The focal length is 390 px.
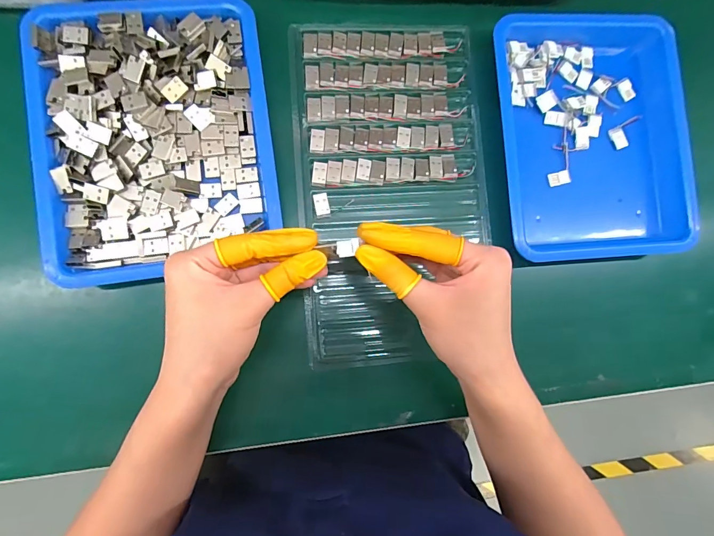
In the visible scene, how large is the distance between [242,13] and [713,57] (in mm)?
547

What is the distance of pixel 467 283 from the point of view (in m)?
0.231

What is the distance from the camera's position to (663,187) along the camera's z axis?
0.354 m

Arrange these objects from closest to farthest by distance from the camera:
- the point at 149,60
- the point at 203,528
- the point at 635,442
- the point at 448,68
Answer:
the point at 203,528, the point at 149,60, the point at 448,68, the point at 635,442

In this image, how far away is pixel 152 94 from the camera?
295 mm

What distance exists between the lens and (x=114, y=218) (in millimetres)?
292

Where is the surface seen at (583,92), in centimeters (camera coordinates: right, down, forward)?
(21.1, -16.4, 36.1)

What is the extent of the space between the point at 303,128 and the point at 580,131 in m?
0.252

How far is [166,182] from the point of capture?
0.305 metres

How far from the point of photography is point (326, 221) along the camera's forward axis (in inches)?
12.86

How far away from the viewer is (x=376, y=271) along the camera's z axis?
9.59 inches

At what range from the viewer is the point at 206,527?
0.230m

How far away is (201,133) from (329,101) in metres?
0.109

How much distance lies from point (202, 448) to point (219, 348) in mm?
88

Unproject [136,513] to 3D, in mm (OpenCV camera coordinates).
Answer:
(-134, 149, 234)

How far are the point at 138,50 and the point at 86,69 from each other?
0.040m

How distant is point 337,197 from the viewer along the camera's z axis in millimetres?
329

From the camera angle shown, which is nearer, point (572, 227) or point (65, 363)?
point (65, 363)

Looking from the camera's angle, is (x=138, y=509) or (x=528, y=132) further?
(x=528, y=132)

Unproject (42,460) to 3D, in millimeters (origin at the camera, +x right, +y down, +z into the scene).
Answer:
(-238, 145, 292)

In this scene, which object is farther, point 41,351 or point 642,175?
point 642,175

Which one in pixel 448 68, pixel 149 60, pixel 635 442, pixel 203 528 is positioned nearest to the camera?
pixel 203 528

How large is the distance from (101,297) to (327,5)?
312 mm
